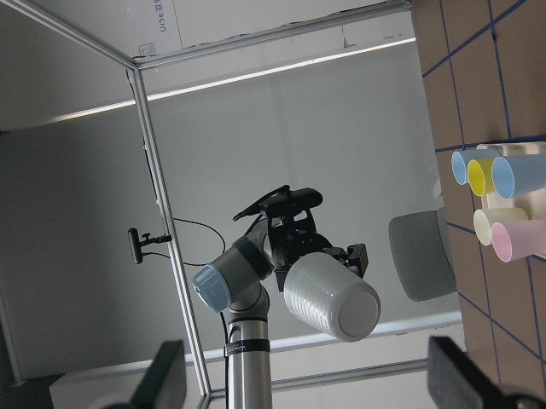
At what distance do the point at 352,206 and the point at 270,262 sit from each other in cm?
194.0

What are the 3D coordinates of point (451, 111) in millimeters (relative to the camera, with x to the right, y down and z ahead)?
(480, -254, 1076)

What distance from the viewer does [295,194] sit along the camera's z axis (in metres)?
0.573

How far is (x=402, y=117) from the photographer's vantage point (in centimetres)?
242.4

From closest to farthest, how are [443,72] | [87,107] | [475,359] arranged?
1. [443,72]
2. [475,359]
3. [87,107]

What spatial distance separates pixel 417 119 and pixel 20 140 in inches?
101.33

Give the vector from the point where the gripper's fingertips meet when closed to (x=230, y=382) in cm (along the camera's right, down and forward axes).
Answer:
(-8.6, 24.2, 50.7)

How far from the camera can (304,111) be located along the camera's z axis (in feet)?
8.096

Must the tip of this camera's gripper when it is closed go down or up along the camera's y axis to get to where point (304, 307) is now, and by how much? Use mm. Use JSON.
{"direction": "down", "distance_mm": 49}

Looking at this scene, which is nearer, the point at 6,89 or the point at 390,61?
the point at 390,61

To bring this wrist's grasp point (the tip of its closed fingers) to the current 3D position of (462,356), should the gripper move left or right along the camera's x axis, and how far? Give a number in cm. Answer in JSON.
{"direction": "right", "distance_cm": 4.9}

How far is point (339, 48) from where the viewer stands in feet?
7.849

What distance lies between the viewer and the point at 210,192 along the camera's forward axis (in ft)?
8.441

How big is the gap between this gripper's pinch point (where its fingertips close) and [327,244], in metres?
0.399

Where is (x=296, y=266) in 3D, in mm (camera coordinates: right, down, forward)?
(25, 72, 460)

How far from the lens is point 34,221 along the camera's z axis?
8.802 feet

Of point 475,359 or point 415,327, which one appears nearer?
point 475,359

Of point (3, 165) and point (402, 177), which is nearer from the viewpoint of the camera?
point (402, 177)

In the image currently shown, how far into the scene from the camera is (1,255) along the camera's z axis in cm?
272.7

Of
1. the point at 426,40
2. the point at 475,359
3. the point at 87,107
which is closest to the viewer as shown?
the point at 426,40

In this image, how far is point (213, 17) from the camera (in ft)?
7.886

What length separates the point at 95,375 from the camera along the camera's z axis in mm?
2717

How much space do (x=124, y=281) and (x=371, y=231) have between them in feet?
5.472

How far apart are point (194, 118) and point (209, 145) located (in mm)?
193

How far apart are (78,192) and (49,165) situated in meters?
0.264

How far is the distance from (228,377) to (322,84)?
81.78 inches

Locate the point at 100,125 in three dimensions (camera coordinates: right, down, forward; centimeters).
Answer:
(-113.3, -51.3, 257.4)
